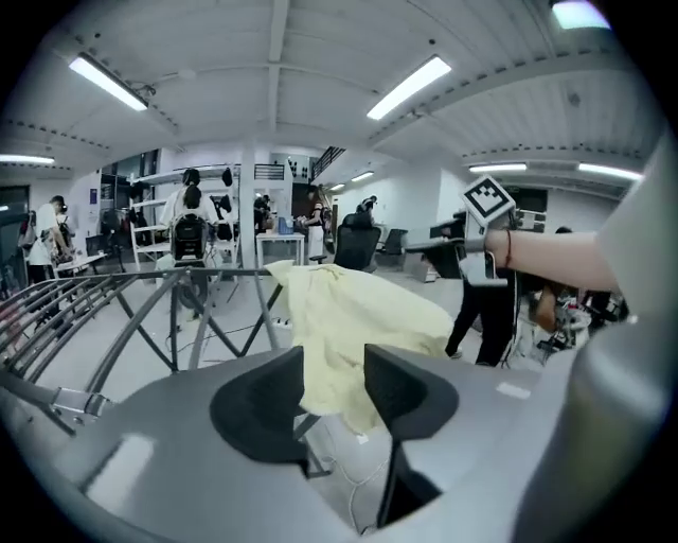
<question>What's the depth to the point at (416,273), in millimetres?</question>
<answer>3125 mm.</answer>
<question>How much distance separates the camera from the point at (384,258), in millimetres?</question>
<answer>The point at (384,258) sits about 3860 mm away.</answer>
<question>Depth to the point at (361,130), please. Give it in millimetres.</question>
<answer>Around 2559 mm.</answer>
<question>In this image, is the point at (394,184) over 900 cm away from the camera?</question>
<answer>no</answer>
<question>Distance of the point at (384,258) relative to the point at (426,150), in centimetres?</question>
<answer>Close to 278.0 cm.</answer>
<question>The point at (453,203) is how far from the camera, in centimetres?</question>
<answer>Estimated at 308.0 cm.</answer>
